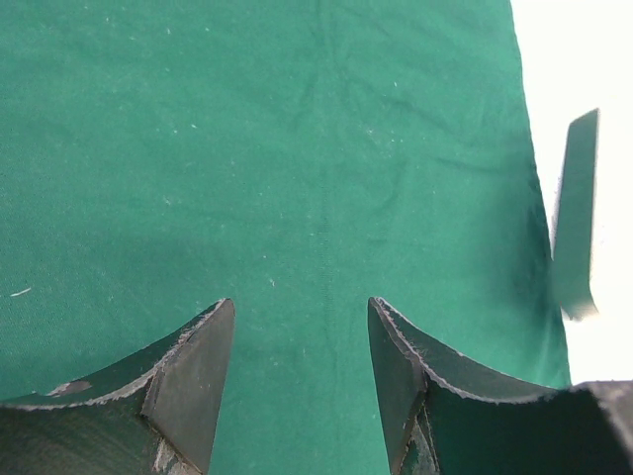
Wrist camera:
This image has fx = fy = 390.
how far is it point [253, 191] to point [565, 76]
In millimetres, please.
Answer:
Going straight from point [253, 191] to point [565, 76] covers 524 millimetres.
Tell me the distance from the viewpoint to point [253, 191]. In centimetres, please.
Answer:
The depth of point [253, 191] is 25.3 centimetres.
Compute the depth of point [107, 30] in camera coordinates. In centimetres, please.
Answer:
The estimated depth of point [107, 30] from the camera is 22.3 centimetres.
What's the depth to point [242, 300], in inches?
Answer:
Point [242, 300] sits 9.2 inches from the camera.
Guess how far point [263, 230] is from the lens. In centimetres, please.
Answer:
The camera sees point [263, 230] at a depth of 25.1 centimetres.
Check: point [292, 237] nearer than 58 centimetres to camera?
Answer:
yes
